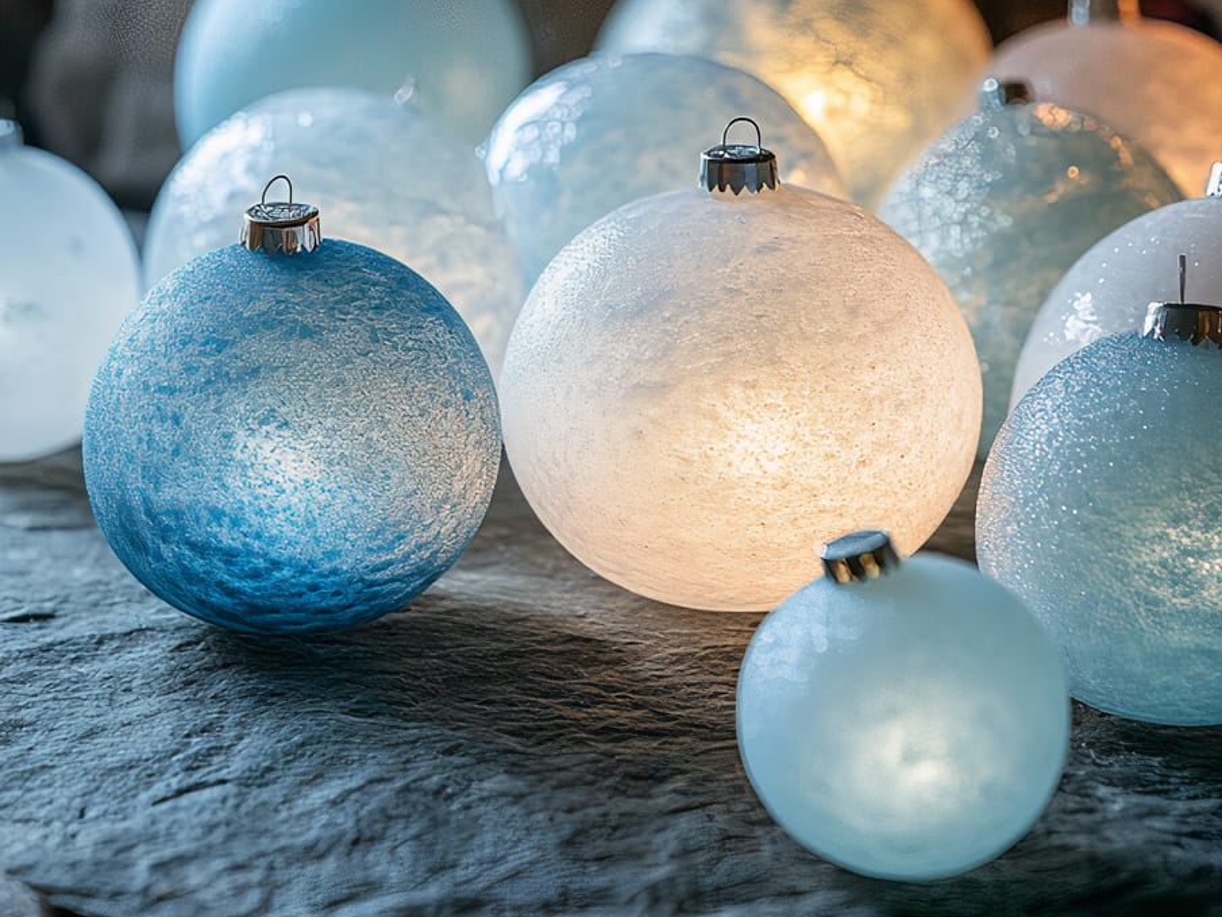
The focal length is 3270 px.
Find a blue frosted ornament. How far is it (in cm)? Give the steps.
Pixel: (290, 432)
Edges: (133, 570), (444, 299)
Span in pixels = √((444 - 133)² + (570 - 299)²) = 413 px
True span ≈ 8.4 cm
Depth = focal length × true span / span in pixels = 3270 × 8.4 / 413 = 66.5 cm
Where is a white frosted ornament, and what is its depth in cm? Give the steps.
Pixel: (736, 388)
Edges: (505, 440), (967, 331)
Span in pixels = √((967 - 505)² + (440 - 331)²) = 475 px
True span ≈ 9.8 cm
Depth = focal length × true span / span in pixels = 3270 × 9.8 / 475 = 67.5 cm
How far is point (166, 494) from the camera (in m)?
0.659
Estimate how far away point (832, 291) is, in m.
0.675
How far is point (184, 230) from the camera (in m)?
0.768
